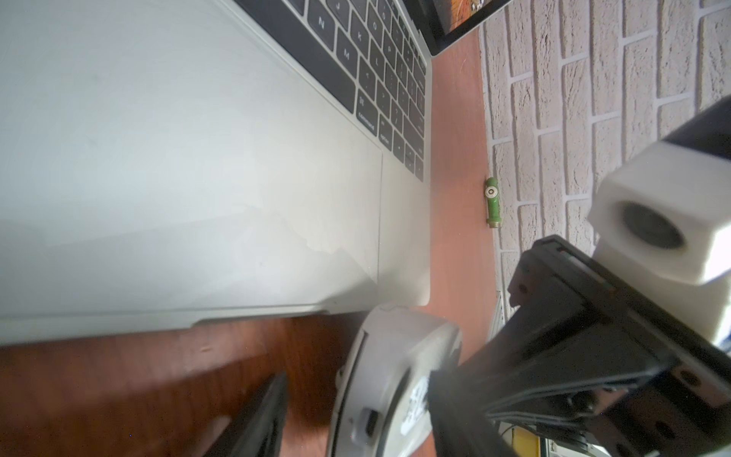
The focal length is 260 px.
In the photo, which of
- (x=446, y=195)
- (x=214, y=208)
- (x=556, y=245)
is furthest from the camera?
(x=446, y=195)

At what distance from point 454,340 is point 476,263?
0.328 metres

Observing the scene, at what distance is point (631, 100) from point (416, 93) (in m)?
0.547

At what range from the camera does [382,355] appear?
0.323 ft

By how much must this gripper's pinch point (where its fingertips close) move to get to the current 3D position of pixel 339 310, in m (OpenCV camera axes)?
(-0.010, -0.017, 0.029)

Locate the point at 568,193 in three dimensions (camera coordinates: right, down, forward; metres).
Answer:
(0.454, -0.087, 0.557)

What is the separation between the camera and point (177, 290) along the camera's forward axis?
7.1 centimetres

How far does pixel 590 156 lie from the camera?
1.727 ft

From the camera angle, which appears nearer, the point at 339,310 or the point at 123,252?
the point at 123,252

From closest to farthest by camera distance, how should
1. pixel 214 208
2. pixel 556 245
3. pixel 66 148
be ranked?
pixel 66 148, pixel 214 208, pixel 556 245

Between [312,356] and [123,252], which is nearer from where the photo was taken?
[123,252]

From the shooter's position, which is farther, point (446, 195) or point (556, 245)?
point (446, 195)

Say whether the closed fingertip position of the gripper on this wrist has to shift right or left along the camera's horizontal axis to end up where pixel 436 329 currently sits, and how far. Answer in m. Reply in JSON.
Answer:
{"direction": "right", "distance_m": 0.034}

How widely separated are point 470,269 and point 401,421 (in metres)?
0.327

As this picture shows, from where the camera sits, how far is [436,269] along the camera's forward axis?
0.250 metres

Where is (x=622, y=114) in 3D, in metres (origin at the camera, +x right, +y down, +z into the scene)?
(0.503, -0.218, 0.491)

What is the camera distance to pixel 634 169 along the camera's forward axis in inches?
3.60

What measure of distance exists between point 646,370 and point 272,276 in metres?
0.158

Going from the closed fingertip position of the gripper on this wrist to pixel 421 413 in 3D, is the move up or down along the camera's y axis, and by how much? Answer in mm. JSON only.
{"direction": "down", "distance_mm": 23}

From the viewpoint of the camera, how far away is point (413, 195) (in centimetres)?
20.4

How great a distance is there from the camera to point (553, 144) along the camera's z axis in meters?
0.555

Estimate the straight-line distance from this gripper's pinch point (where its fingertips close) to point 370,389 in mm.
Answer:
4

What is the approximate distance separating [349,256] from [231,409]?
75mm

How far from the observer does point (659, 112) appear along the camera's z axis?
1.529 ft

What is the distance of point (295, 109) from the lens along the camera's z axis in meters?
0.106

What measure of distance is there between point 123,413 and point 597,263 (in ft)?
0.667

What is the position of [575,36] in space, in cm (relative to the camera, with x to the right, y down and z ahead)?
(42.5, -36.8, 50.6)
